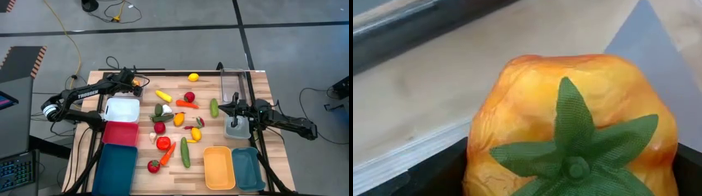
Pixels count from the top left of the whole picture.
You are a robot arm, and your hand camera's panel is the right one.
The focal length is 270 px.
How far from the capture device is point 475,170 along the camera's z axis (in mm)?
83

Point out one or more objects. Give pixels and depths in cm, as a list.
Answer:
- orange tomato [572, 143]: 7.7 cm

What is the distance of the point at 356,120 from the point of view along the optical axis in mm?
198

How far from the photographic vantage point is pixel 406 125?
0.19 m

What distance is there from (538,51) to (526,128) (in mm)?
131

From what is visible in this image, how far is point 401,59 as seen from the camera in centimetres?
20.8

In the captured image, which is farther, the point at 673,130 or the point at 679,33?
the point at 679,33

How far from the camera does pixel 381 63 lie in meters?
0.21

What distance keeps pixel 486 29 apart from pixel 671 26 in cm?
14.2

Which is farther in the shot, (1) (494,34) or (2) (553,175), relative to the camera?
(1) (494,34)

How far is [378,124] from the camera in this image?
0.642 ft

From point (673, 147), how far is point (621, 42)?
13.4 cm

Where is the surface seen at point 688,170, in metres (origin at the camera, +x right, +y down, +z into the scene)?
(0.050, 0.023, 0.080)

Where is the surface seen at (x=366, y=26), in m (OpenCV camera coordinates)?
(-0.114, -0.050, 0.196)

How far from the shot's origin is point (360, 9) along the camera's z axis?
3.934 ft

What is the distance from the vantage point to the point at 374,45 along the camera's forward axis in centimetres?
19.9

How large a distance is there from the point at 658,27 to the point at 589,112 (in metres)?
0.16

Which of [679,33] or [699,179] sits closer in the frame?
[699,179]
